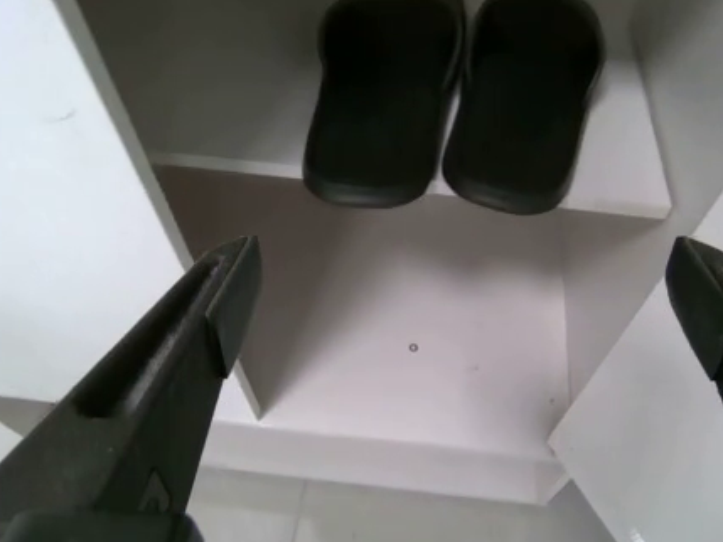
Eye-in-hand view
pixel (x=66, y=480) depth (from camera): 7.0 cm.
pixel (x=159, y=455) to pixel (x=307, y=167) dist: 24.2 cm.
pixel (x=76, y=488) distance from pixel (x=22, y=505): 0.6 cm.
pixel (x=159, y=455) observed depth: 8.4 cm.
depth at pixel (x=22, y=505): 6.7 cm.
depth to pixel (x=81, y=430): 7.7 cm.
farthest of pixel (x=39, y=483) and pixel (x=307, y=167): Pixel (x=307, y=167).
